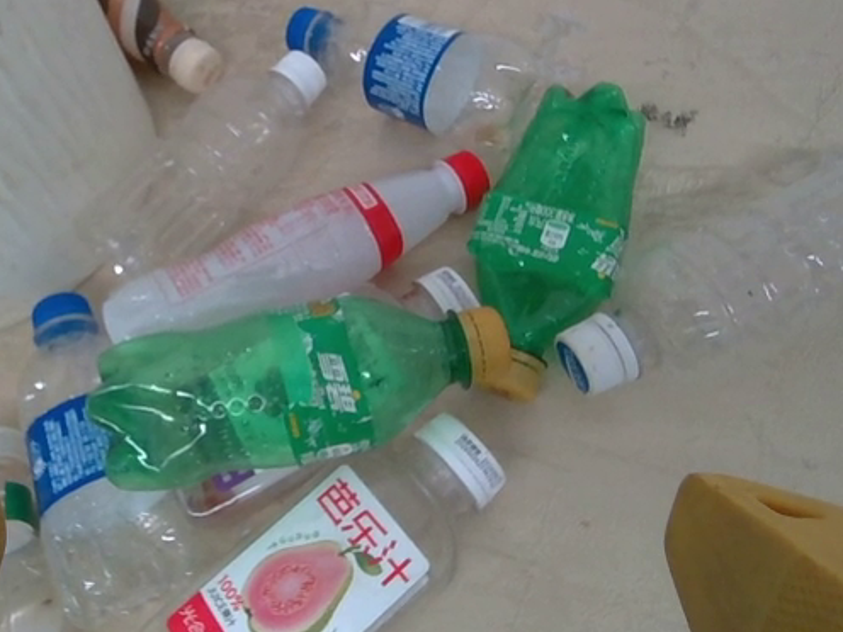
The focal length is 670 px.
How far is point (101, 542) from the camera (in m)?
0.273
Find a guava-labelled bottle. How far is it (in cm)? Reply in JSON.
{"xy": [296, 600], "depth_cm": 24.9}
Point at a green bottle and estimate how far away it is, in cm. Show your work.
Position in the image: (549, 233)
Endpoints: (503, 393), (590, 89)
Size in pixels = sqrt((590 - 503)^2 + (393 - 89)^2) = 316 px
True size ≈ 15.5 cm
Depth = focal length * true size / size in pixels = 670 * 15.5 / 316 = 32.9 cm
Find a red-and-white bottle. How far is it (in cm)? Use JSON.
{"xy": [311, 252], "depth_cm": 31.7}
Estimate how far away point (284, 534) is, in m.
0.262
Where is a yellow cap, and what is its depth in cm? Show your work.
Position in the image: (481, 323)
Endpoints: (479, 309), (495, 380)
Size in pixels = sqrt((495 - 479)^2 + (380 - 309)^2) = 73 px
True size ≈ 2.8 cm
Depth = focal length * true size / size in pixels = 670 * 2.8 / 73 = 25.7 cm
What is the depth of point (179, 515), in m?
0.287
